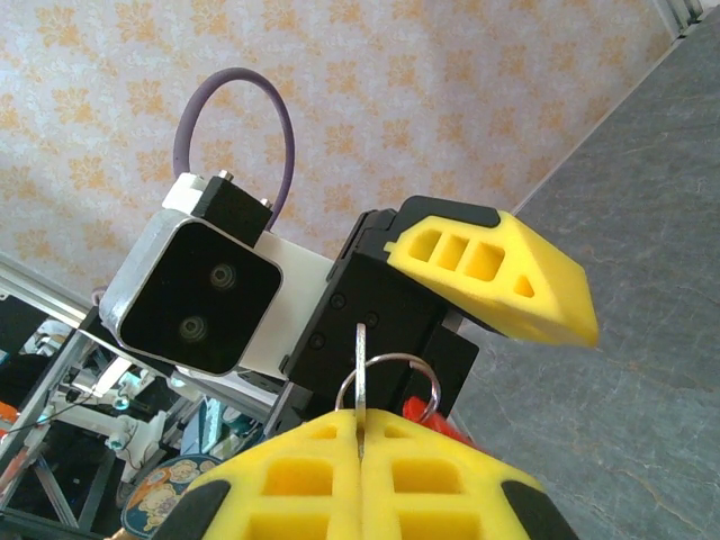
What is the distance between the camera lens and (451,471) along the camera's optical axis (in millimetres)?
70

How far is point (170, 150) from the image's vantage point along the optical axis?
2.126 feet

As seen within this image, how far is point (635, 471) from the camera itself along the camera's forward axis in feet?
1.279

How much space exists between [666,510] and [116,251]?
0.753 m

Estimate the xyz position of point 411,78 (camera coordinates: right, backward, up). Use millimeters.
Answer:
(73, -686, 294)

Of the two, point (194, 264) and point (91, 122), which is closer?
point (194, 264)

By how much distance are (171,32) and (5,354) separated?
62.9cm

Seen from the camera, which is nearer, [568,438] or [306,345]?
[306,345]

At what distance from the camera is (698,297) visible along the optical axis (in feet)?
1.436

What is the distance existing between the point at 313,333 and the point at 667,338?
1.402ft

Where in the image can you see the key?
[360,372]

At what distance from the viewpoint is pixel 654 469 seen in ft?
1.250

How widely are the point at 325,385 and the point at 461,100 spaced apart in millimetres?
663

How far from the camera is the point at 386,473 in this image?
0.067 meters

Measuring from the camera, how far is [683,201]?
1.681 feet

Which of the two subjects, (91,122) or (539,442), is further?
(91,122)

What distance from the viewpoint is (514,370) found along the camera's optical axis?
54.9cm

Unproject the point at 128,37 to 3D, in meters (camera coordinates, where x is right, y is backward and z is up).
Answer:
(-0.314, -0.581, 0.305)
